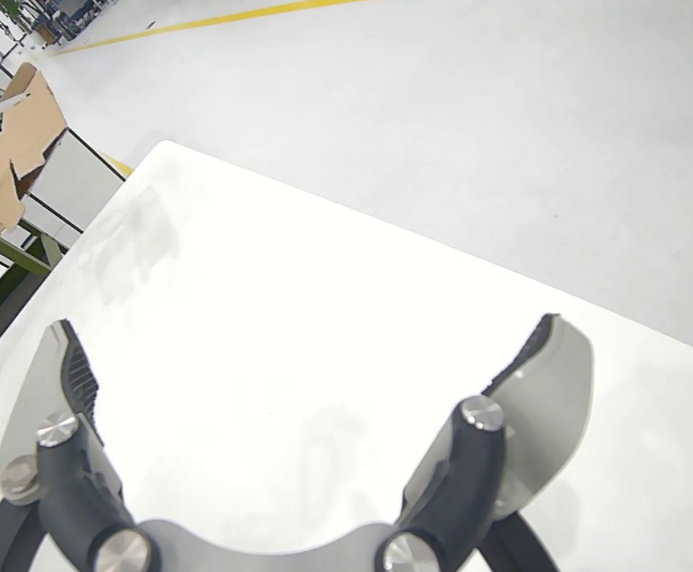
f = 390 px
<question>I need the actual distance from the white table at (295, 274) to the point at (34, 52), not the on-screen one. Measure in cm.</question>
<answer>658.9 cm.</answer>
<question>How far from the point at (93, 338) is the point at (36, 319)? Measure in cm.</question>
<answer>19.6 cm.</answer>
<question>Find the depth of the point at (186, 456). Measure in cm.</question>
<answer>34.7 cm.</answer>
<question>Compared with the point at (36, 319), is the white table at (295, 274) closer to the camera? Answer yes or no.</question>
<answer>Yes.</answer>
